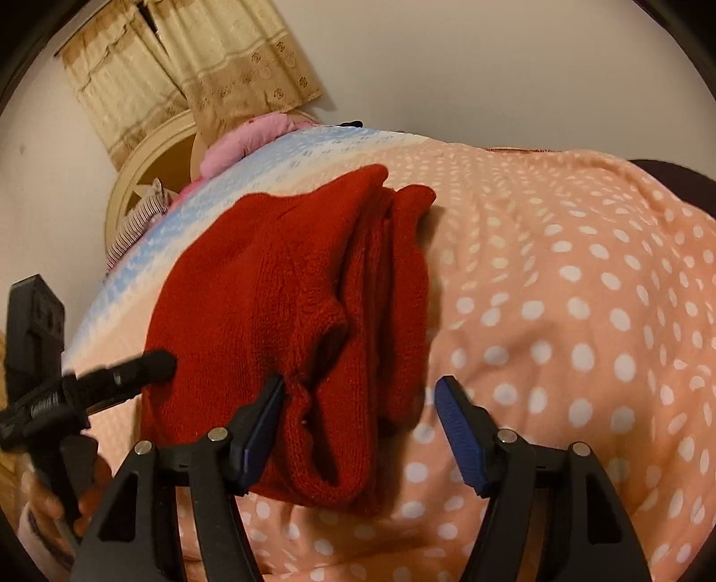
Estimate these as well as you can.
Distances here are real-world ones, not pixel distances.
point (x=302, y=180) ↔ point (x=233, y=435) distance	17.0 inches
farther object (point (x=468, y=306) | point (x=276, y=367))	Point (x=468, y=306)
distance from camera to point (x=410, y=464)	4.1 inches
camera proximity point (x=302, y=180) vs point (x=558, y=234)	Point (x=558, y=234)
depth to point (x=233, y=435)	2.8 inches
